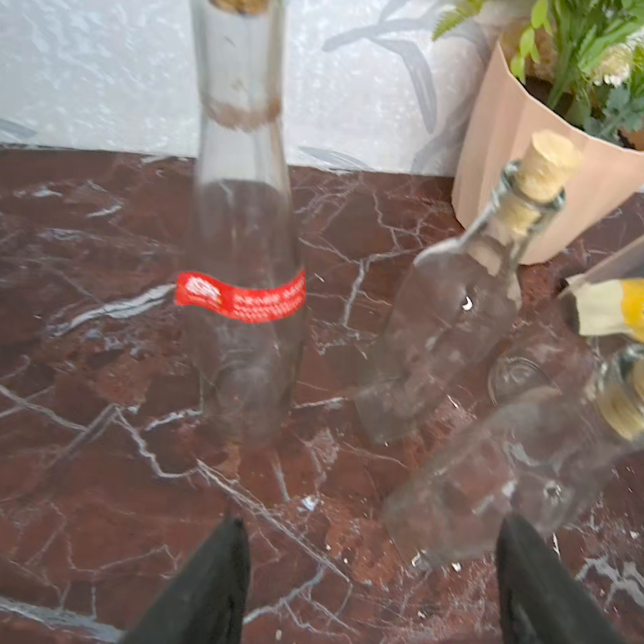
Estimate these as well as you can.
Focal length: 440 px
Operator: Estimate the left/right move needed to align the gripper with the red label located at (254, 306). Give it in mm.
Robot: I need to move sideways to line up with the red label located at (254, 306), and the move is 56 mm left.
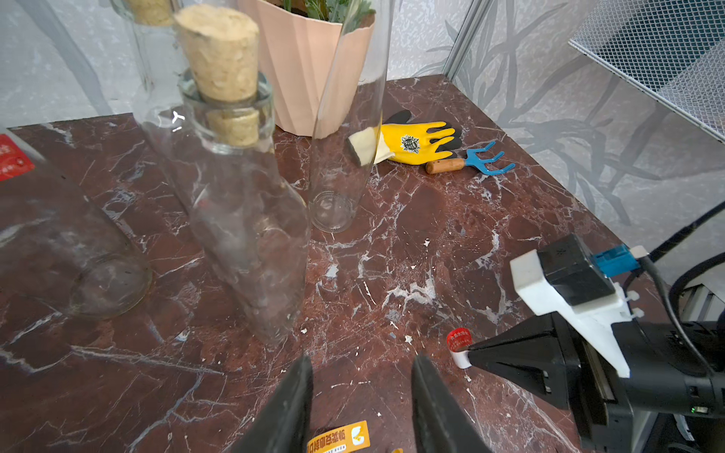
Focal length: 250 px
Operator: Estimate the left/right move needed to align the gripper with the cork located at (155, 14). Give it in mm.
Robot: I need to move sideways to line up with the cork located at (155, 14), and the move is 99 mm left.
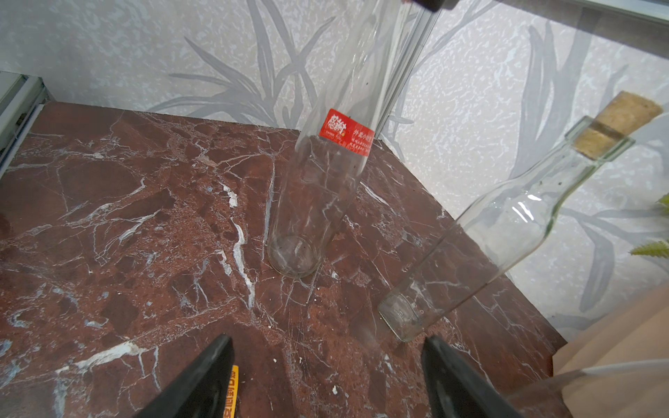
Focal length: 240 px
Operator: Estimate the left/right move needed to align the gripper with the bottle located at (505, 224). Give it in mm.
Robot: I need to move sideways to line up with the bottle located at (505, 224), and the move is 140 mm right.
